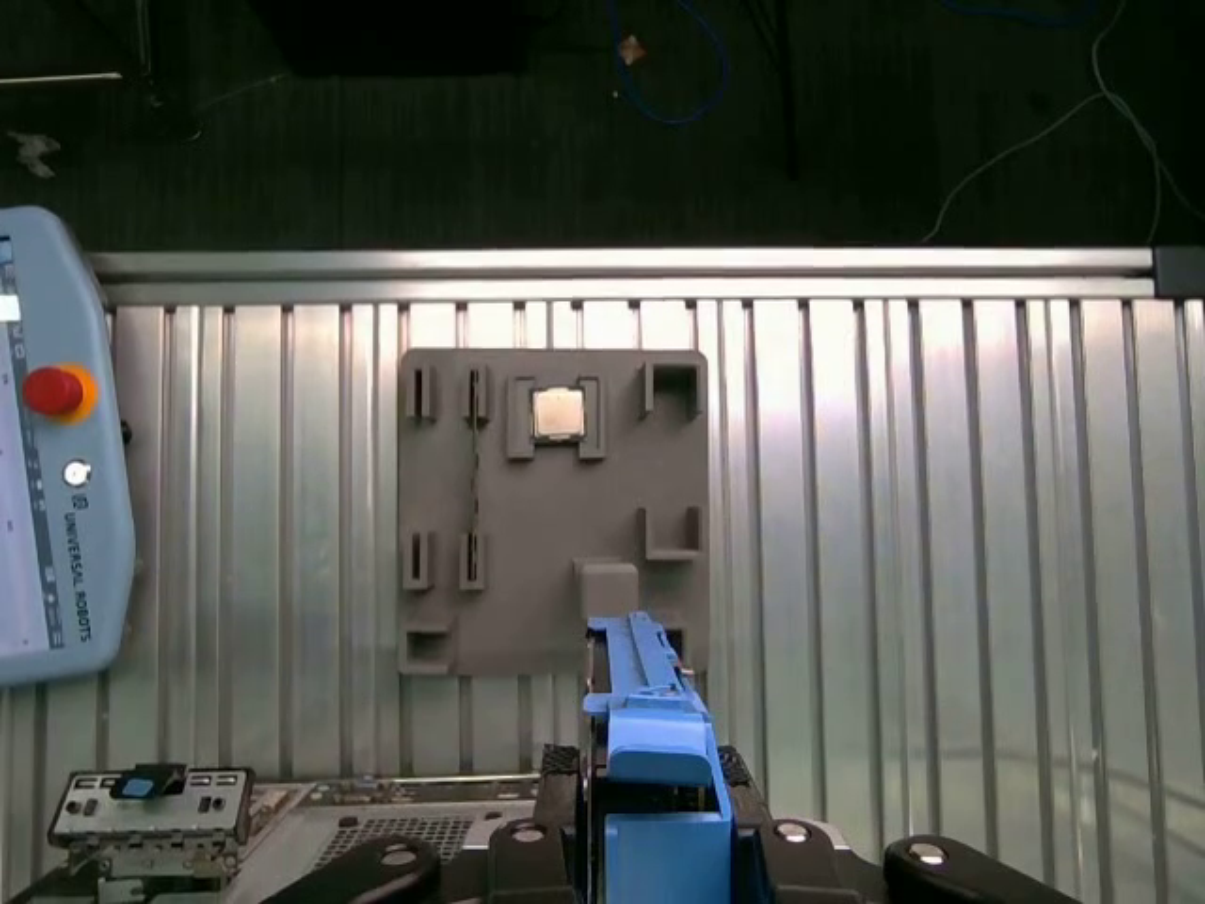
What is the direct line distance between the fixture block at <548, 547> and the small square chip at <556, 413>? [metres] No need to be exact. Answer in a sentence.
As the crow flies, the fixture block at <548, 547> to the small square chip at <556, 413> is 0.09 metres.
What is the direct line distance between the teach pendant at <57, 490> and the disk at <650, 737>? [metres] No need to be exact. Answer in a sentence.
As the crow flies, the teach pendant at <57, 490> to the disk at <650, 737> is 0.48 metres.
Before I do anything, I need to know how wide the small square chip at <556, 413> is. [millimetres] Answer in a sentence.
Measured across, the small square chip at <556, 413> comes to 33 millimetres.
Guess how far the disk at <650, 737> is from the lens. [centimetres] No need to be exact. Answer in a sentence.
Measured from the camera, the disk at <650, 737> is 12 centimetres away.
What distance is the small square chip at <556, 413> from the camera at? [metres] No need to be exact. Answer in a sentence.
The small square chip at <556, 413> has a depth from the camera of 0.49 metres.
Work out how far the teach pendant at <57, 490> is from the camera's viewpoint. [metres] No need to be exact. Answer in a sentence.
The teach pendant at <57, 490> is at a depth of 0.46 metres.
